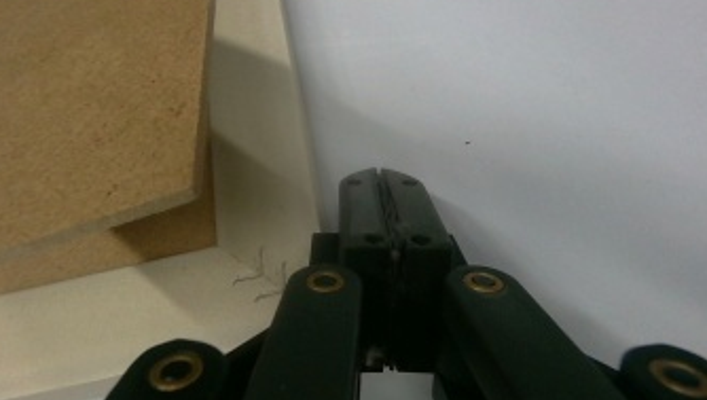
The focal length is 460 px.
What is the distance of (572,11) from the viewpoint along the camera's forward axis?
13.9 centimetres

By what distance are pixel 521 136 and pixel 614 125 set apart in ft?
0.077

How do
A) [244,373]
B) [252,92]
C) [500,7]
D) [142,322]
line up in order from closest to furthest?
1. [244,373]
2. [142,322]
3. [252,92]
4. [500,7]

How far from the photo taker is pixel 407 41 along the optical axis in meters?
0.141

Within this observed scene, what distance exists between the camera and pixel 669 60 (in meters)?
0.128

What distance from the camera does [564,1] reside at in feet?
0.463

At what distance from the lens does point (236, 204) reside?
102mm

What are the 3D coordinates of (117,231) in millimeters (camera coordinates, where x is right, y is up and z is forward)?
(-53, -7, 100)

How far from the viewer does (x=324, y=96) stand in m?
0.134

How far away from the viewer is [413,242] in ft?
0.253

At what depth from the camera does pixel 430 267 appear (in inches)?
2.95

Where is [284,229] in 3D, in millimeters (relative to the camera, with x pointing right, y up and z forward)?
(-15, -6, 98)

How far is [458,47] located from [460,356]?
0.325 ft

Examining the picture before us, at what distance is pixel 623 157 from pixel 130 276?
12.0cm

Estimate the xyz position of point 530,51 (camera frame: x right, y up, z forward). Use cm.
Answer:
(5.1, 4.3, 13.4)

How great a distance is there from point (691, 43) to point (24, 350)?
18.1cm

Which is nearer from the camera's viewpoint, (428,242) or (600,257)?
(428,242)

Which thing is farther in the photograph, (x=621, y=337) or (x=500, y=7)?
(x=500, y=7)

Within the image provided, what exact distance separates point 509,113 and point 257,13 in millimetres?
81

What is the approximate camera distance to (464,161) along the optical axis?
0.399 ft

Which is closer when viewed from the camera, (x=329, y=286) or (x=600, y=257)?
(x=329, y=286)

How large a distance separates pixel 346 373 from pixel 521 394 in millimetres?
19

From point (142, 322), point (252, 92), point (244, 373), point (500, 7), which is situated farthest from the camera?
point (500, 7)
